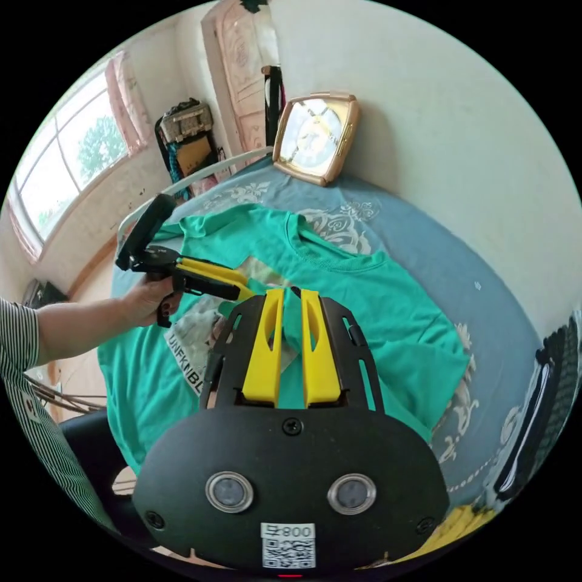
Let me know the depth of the surface at (357, 263). Round it. Answer: ~30 cm
camera to the surface at (172, 305) distance pls
Round it. Answer: ~20 cm
Which of these two is further from the camera: the surface at (279, 199), the surface at (311, 239)? Answer: the surface at (279, 199)
please estimate depth for the surface at (390, 161)
Round it. Answer: ~39 cm
Estimate how far from the lens the surface at (382, 329) is. Round it. Answer: ~24 cm
Estimate the distance from the camera to the surface at (187, 365). Round it. Answer: ~24 cm
